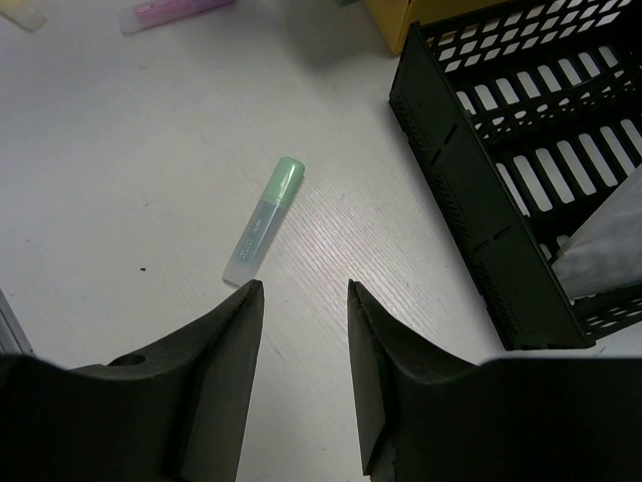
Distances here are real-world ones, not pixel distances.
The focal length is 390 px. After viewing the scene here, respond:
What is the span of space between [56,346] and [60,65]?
27.0 cm

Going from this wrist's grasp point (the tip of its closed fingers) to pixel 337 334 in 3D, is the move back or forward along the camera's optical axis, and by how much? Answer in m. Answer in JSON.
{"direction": "forward", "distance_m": 0.170}

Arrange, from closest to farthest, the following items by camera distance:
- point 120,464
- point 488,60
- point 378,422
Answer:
point 120,464 → point 378,422 → point 488,60

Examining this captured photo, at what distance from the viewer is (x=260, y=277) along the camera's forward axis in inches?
13.01

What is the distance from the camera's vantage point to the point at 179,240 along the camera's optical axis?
13.30 inches

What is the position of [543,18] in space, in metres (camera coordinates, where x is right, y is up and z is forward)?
(0.191, 0.196, 0.334)

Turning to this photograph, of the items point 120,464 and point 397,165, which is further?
point 397,165

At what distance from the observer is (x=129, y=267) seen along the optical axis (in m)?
0.331

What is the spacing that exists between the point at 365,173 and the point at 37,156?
0.300 metres

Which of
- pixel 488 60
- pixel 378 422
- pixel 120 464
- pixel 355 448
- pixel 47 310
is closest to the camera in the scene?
pixel 120 464

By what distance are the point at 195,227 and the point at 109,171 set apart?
0.097 metres

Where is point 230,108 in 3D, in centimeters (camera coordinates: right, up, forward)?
(-8.7, 13.1, 37.3)

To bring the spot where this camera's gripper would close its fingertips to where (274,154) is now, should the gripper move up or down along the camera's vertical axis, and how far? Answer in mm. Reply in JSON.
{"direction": "up", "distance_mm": 102}

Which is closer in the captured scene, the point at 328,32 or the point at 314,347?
the point at 314,347

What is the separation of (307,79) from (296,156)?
84 millimetres

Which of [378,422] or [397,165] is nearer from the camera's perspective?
[378,422]

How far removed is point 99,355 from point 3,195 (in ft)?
0.566

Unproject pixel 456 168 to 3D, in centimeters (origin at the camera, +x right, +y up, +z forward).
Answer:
(10.4, 6.0, 30.0)

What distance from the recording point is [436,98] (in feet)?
0.959

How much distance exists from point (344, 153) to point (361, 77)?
8.5cm

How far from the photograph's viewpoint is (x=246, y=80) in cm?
38.2

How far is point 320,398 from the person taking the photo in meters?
0.306

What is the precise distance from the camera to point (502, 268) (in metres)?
0.288

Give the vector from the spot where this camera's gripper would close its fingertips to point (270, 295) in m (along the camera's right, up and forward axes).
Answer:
(-0.036, -0.024, 0.178)

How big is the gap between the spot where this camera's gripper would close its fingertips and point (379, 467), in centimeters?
7.6

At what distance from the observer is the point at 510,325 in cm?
30.4

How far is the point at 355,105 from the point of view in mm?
377
